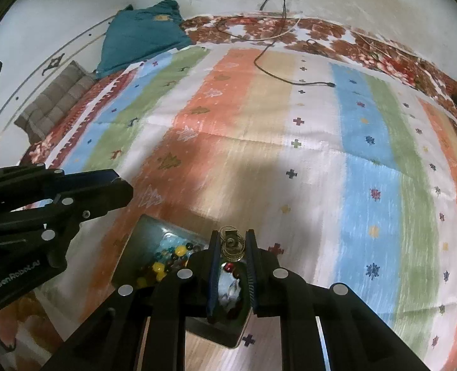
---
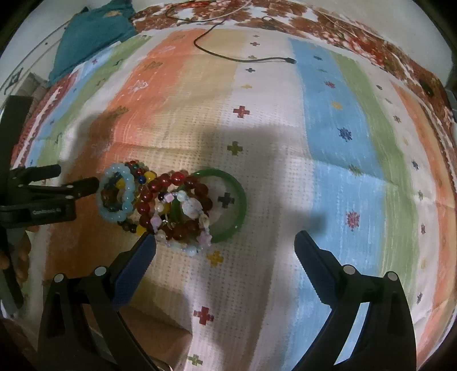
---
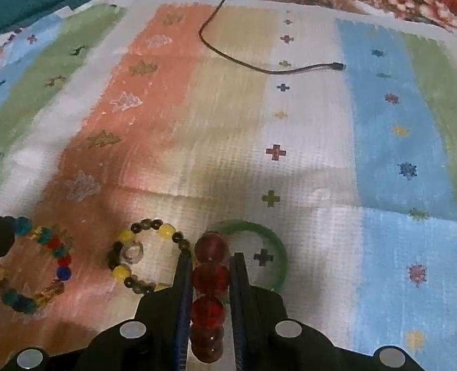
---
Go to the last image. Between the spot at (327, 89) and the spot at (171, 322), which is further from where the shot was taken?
The spot at (327, 89).
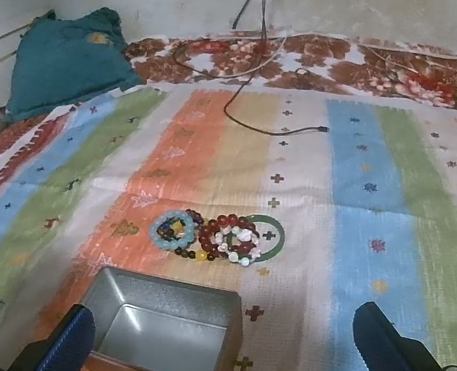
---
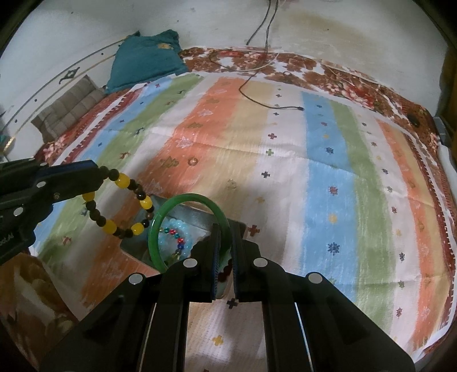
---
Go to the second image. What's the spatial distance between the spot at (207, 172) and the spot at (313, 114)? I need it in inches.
Approximately 6.4 in.
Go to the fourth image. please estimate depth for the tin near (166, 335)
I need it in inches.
Approximately 11.7 in.
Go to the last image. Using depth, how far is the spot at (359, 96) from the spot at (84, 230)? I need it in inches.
Approximately 41.8 in.
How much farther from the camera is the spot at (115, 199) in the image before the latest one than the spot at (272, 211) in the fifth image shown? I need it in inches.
7.8 in.
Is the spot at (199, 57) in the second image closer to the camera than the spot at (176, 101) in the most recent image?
Yes.
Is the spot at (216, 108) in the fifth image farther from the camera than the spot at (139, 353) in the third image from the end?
Yes.
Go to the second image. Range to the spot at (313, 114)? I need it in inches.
Approximately 8.0 in.
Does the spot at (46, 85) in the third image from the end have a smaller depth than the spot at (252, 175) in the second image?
No.
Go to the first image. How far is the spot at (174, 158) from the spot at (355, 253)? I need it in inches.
Approximately 12.0 in.
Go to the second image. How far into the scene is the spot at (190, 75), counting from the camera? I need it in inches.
Approximately 9.6 in.
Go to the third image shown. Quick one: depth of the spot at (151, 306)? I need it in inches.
Approximately 3.6 in.
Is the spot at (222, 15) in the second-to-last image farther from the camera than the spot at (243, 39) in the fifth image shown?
Yes.
